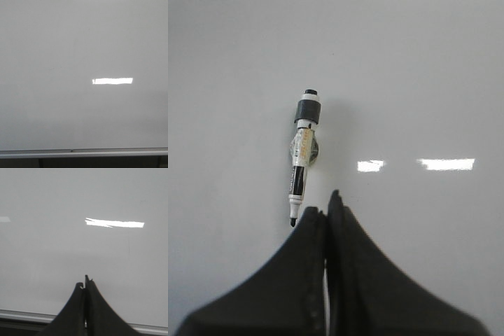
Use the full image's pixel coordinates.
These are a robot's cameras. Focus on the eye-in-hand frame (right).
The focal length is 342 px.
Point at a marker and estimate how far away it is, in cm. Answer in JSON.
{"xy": [301, 158], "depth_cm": 34.0}
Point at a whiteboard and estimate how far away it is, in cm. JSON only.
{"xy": [454, 84], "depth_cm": 37.9}
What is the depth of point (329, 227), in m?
0.11
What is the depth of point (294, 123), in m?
0.37
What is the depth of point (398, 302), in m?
0.07
